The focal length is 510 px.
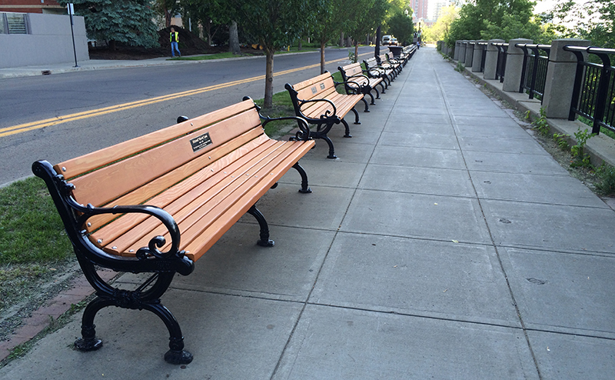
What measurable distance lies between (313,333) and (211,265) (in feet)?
3.95

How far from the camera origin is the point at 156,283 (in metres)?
2.80

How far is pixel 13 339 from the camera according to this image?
9.61ft

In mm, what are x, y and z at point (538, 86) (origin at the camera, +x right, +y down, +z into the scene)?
(5203, -2329, 11562)

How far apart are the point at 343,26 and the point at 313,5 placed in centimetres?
592

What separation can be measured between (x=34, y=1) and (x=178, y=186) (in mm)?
40964

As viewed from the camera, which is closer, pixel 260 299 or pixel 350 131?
pixel 260 299

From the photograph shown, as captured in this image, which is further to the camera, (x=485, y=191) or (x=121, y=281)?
(x=485, y=191)

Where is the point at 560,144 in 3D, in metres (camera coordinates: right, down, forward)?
(3.76, -0.68, 7.62)

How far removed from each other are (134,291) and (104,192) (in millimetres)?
595

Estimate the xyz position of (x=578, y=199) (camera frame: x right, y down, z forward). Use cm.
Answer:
(287, 10, 545)

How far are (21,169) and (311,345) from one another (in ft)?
16.9

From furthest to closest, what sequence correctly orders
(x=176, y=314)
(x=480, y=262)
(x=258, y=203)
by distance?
1. (x=258, y=203)
2. (x=480, y=262)
3. (x=176, y=314)

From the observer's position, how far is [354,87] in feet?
40.5

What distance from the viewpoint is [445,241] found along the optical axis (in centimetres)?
438

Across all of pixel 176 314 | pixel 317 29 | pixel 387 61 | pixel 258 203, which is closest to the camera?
pixel 176 314

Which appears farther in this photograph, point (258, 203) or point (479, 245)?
point (258, 203)

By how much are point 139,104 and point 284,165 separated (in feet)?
27.7

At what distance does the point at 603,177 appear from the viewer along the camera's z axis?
19.0 feet

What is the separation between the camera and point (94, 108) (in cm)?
1132

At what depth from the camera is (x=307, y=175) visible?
633cm

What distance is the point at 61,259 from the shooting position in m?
3.83

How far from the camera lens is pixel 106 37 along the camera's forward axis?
31.4 metres
